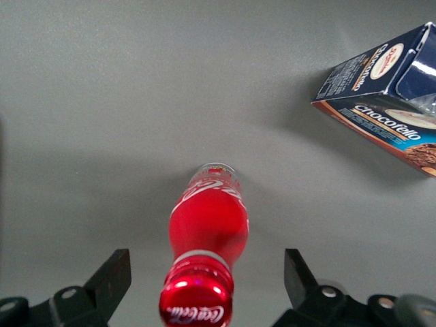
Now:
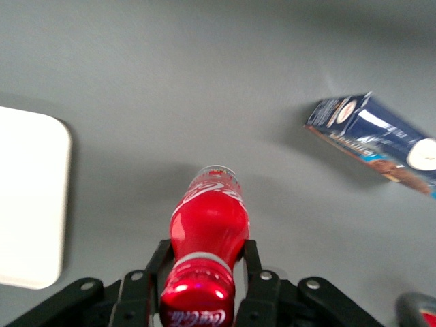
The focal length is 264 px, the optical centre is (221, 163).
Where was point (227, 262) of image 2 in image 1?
moved
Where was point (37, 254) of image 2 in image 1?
out of view
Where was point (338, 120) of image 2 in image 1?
[375, 75]
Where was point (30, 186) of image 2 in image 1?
out of view
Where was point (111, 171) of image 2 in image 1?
[50, 169]
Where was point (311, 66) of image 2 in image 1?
[321, 20]
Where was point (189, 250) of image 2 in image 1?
moved
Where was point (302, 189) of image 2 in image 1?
[311, 190]
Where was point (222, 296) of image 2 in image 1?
moved
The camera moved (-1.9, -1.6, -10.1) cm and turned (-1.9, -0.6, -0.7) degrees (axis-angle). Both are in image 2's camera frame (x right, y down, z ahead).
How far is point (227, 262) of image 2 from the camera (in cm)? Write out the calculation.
Same point in image 1: it moved, so can't triangulate
Depth ~ 13.2 cm
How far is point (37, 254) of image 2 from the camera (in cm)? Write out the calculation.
Same point in image 1: out of view, so can't triangulate
Depth ~ 39.9 cm
